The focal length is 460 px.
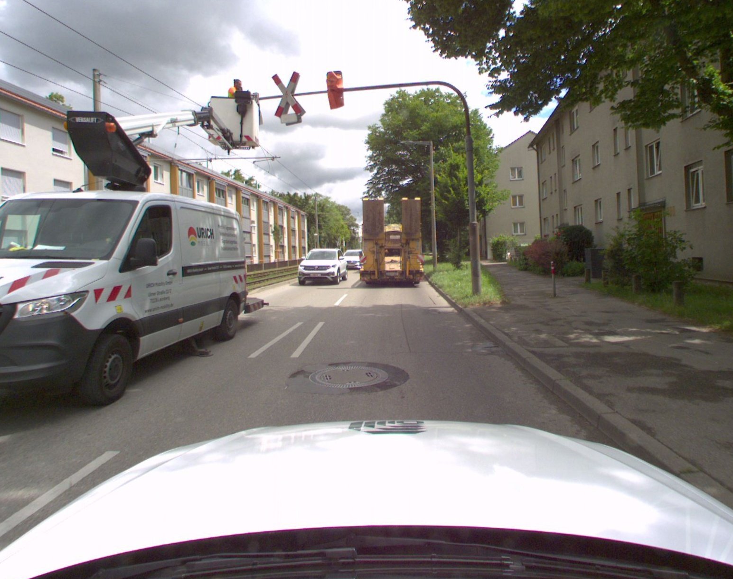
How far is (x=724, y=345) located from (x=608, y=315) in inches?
103

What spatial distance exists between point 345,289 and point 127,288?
12.5 m

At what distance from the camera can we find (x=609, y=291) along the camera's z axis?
11621mm

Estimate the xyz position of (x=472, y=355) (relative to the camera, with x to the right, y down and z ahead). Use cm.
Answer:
(149, 91, 660)

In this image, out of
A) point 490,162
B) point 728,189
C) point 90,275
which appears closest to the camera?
point 90,275

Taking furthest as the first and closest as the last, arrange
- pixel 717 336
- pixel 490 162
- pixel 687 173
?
pixel 490 162 > pixel 687 173 > pixel 717 336

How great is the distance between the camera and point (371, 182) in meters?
41.5

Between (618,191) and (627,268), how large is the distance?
8402 millimetres

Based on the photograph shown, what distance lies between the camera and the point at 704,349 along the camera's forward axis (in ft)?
18.7

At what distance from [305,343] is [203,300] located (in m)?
1.70

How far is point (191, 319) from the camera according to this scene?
6454 mm

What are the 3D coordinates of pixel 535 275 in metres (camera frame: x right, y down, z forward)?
(7.26, -0.61, 19.66)

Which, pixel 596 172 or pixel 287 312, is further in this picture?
pixel 596 172

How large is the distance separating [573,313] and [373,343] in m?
4.22

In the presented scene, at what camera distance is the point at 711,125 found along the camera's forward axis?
23.7 ft

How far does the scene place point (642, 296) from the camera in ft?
32.7

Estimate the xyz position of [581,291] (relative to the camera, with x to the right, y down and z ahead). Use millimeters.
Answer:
(5870, 47, 12508)

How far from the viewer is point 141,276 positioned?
5.23 metres

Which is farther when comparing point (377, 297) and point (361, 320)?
point (377, 297)

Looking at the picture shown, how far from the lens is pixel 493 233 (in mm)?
43600

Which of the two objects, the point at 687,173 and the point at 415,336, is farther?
the point at 687,173

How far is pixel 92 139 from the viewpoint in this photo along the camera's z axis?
552cm

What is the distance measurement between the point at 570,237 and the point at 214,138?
51.6ft
